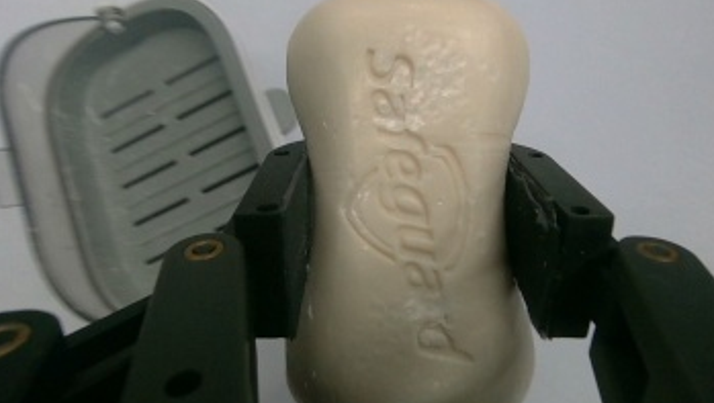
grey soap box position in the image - column 127, row 178
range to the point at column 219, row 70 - 173 millimeters
